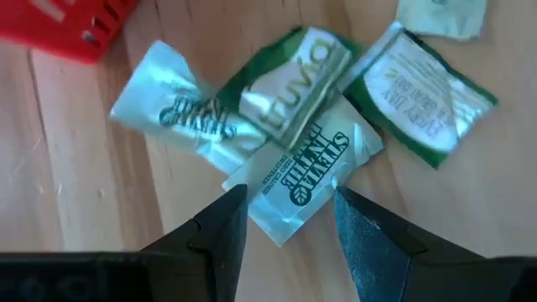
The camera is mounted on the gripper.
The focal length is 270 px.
The estimated width of the green packet @ column 411, row 95 is 5.0 cm.
